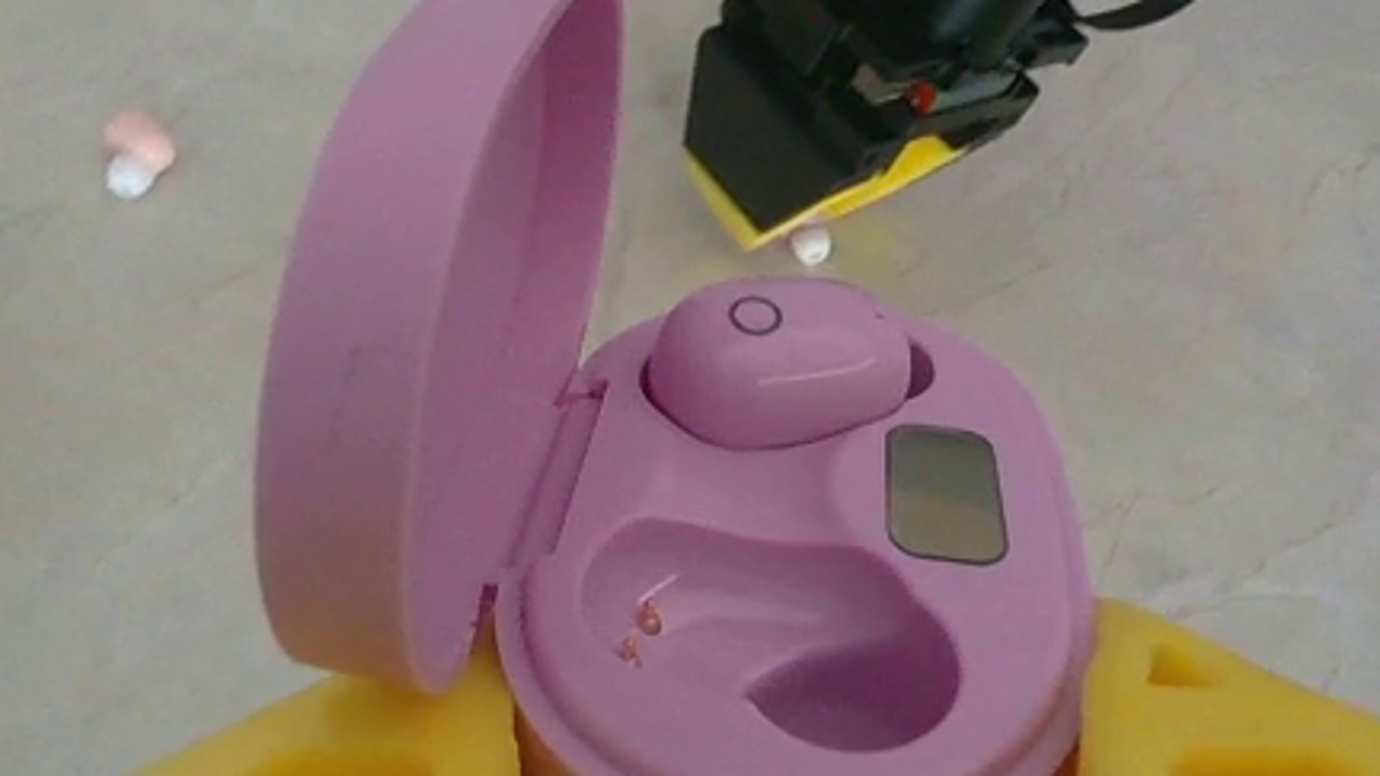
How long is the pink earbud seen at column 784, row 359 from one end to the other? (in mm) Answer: 21 millimeters
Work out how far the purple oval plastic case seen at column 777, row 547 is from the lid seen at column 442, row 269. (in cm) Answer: 3.7 centimeters
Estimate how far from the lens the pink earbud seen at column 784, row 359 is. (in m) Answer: 0.096 meters
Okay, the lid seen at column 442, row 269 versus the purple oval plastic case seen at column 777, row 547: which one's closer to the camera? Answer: the lid
